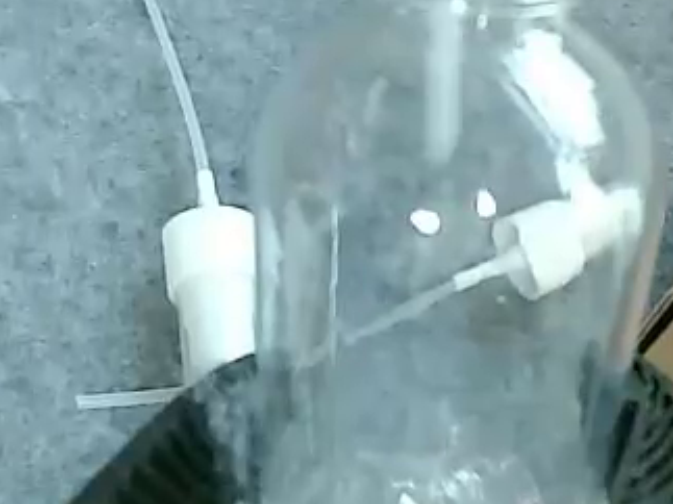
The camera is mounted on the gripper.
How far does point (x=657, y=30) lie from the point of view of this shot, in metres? Roughly 0.286 metres from the viewpoint.
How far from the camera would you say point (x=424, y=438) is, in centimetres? 13.4 centimetres or so.
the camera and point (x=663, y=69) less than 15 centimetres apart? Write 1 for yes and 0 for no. 0
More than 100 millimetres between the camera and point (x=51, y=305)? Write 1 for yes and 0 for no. 1
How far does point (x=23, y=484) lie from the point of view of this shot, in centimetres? Looks like 21.4 centimetres.
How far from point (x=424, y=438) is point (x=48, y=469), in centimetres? Around 11.1 centimetres.
